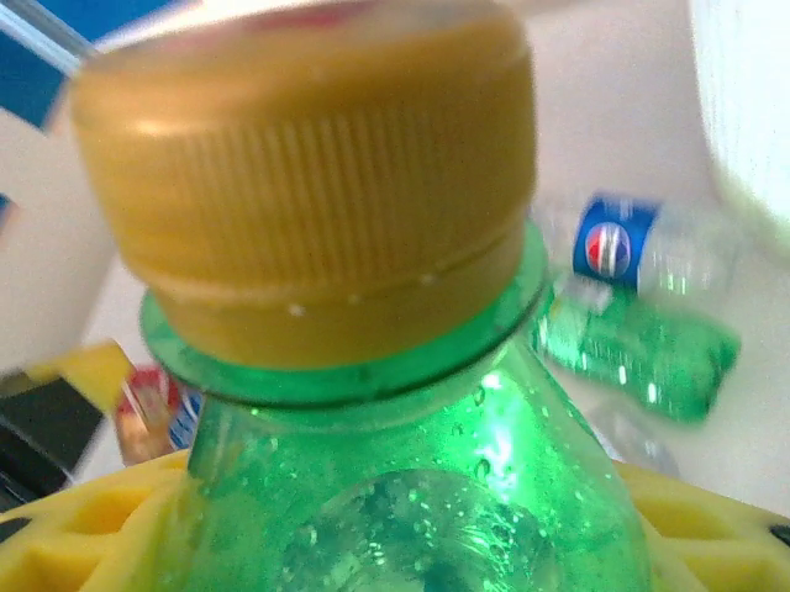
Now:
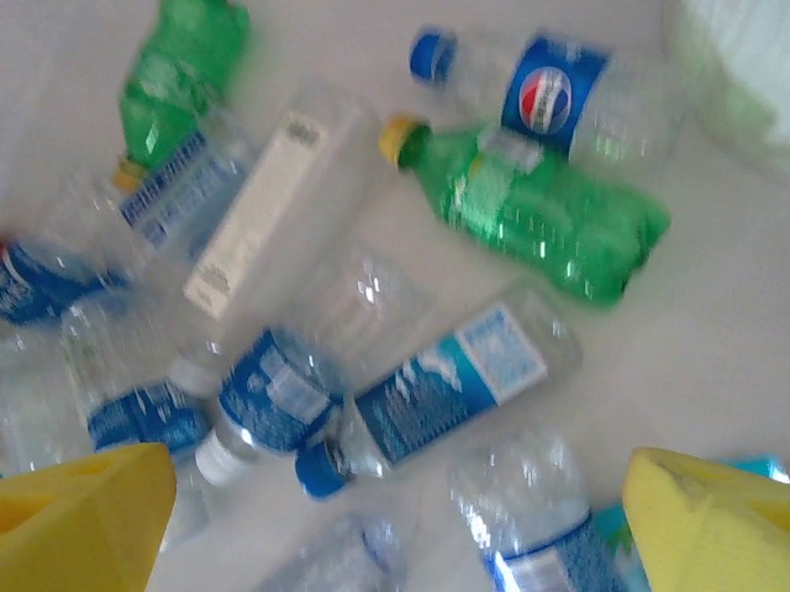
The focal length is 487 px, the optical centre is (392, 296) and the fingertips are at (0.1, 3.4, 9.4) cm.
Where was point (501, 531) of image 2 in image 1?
out of view
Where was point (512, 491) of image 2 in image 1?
out of view
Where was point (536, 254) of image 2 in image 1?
[618, 380]
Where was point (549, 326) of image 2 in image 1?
[642, 446]
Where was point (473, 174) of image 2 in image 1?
[553, 315]
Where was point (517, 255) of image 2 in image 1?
[602, 382]
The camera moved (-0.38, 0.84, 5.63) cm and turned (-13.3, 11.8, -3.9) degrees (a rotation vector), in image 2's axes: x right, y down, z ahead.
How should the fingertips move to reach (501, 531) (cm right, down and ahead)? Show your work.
Match in image 1: out of view, so can't triangulate
Estimated depth ≈ 22.2 cm
Right of the camera = (x − centre x) × depth ÷ focal length = (501 − 392) × 22.2 ÷ 487 = 5.0 cm
Down from the camera = (y − centre y) × depth ÷ focal length = (531 − 296) × 22.2 ÷ 487 = 10.7 cm
Offset = (right, down, depth) − fingertips = (5.0, 10.7, 22.2) − (0.1, 3.4, 9.4) = (4.9, 7.3, 12.8) cm
Is that point where the fingertips would close? no
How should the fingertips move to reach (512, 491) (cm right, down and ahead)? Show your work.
Match in image 1: out of view, so can't triangulate
Estimated depth ≈ 23.2 cm
Right of the camera = (x − centre x) × depth ÷ focal length = (512 − 392) × 23.2 ÷ 487 = 5.7 cm
Down from the camera = (y − centre y) × depth ÷ focal length = (491 − 296) × 23.2 ÷ 487 = 9.3 cm
Offset = (right, down, depth) − fingertips = (5.7, 9.3, 23.2) − (0.1, 3.4, 9.4) = (5.6, 5.9, 13.8) cm
Is that point where the fingertips would close? no
